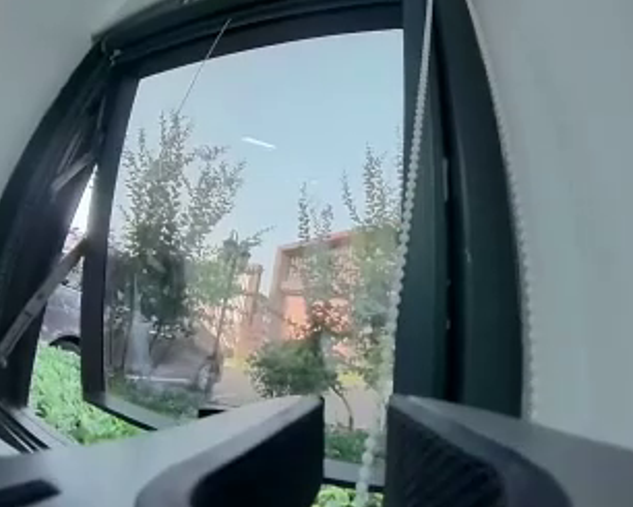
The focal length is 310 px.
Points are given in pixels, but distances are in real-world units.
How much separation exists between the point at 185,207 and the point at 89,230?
252 millimetres

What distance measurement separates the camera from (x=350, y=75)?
48.5 cm

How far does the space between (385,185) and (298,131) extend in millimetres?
178

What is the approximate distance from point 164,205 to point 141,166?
4.76 inches

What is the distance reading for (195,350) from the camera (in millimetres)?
531

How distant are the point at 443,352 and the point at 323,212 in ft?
1.02

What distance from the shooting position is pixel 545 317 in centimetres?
13.7

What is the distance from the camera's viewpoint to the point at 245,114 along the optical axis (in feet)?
1.78

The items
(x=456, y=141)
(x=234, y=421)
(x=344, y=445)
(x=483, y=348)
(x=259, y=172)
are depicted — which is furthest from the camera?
(x=259, y=172)

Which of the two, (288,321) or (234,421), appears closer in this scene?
(234,421)

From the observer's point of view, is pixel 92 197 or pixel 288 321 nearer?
pixel 288 321

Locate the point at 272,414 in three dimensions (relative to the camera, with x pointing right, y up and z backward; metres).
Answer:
(-0.014, -0.047, -0.087)

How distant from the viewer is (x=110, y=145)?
0.63 m

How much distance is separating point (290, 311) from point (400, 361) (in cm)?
28.3

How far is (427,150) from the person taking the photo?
0.27 meters

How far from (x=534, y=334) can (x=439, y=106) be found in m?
0.24

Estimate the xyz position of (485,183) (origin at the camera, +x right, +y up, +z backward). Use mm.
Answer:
(123, 52, -205)

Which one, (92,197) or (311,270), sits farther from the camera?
(92,197)

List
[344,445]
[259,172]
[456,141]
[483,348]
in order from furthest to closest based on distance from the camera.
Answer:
1. [259,172]
2. [344,445]
3. [456,141]
4. [483,348]

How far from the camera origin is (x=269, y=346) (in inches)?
19.17

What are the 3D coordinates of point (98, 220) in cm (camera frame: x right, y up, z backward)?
(-47.6, 6.8, -61.9)

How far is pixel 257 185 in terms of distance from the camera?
52.3cm

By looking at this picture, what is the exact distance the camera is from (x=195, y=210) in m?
0.56
